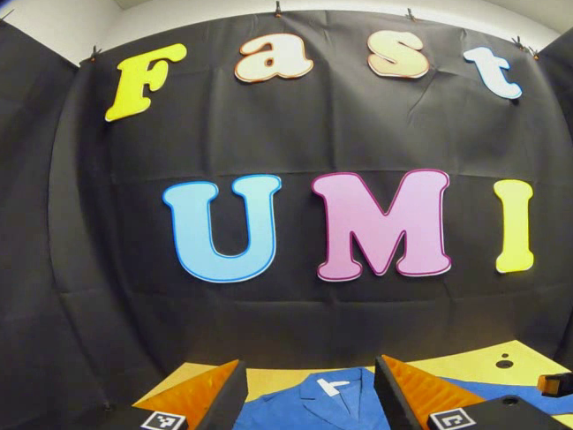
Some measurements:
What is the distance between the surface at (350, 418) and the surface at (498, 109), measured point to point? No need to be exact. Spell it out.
One thousand twenty-two millimetres.

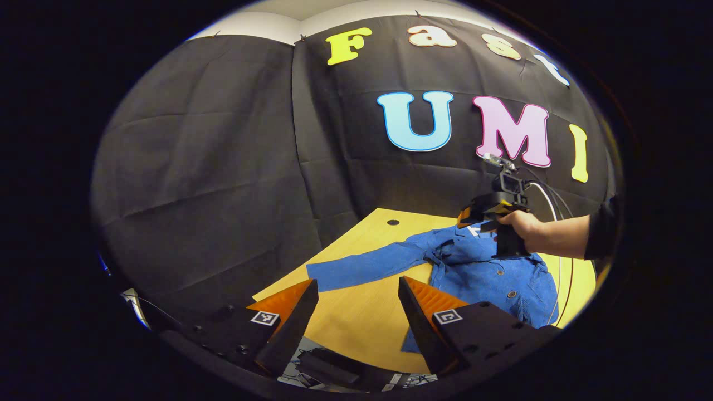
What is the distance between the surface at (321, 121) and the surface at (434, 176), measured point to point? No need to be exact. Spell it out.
Six hundred sixty-seven millimetres.

